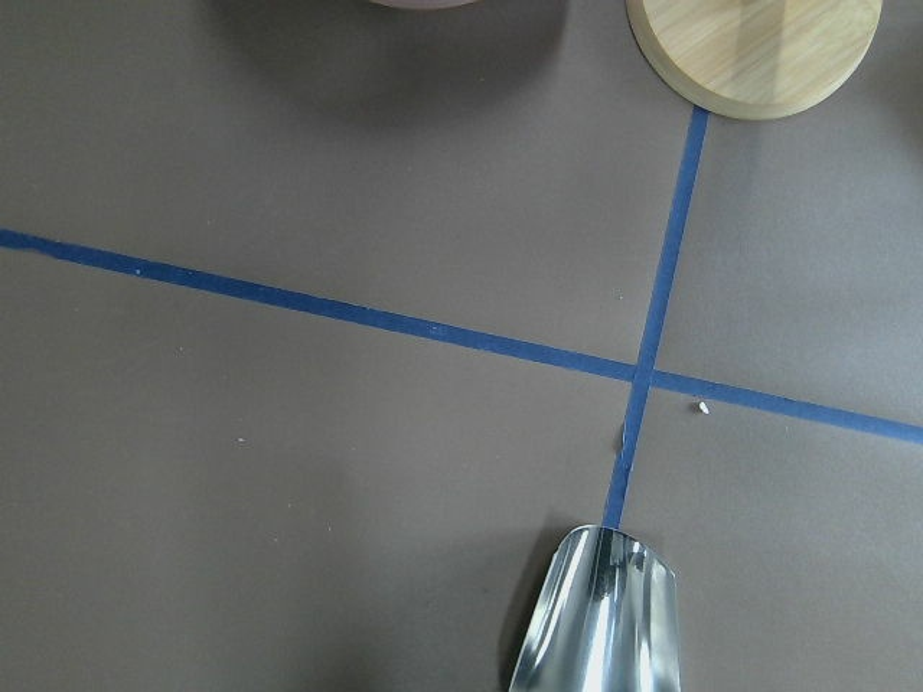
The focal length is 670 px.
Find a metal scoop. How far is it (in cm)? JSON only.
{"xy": [600, 635], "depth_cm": 36.1}
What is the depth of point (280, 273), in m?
0.369
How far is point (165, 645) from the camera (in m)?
0.365
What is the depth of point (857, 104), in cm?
39.4
